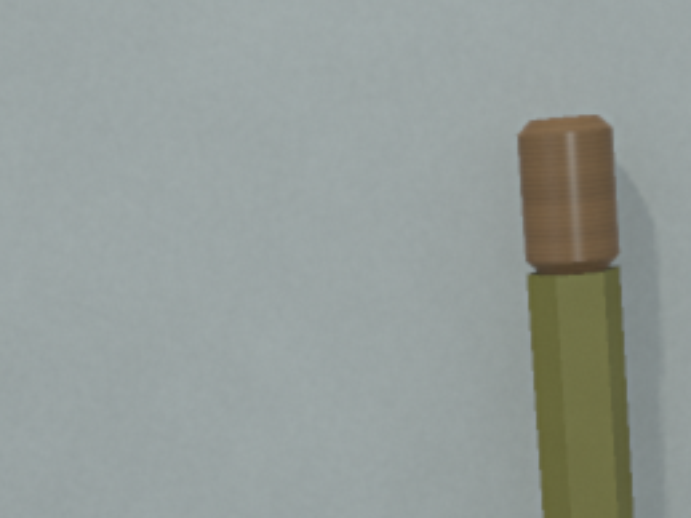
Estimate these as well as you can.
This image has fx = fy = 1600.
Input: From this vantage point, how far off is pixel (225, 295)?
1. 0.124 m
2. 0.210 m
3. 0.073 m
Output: 1
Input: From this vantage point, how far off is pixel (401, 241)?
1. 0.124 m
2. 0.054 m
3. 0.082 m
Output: 1
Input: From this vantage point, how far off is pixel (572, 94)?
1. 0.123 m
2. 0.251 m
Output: 1
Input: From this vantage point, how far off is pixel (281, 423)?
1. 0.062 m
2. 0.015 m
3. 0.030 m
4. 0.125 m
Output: 4
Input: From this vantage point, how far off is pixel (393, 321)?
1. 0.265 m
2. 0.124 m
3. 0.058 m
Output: 2
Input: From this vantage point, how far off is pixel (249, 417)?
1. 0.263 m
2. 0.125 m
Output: 2
